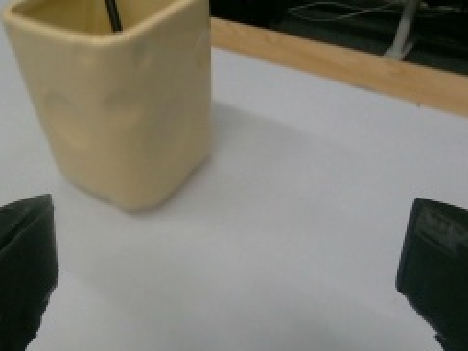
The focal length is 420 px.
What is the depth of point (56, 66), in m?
0.19
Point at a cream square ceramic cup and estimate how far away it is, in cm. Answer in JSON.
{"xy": [119, 85], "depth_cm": 18.3}
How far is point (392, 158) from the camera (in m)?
0.27
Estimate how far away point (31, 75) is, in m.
0.21
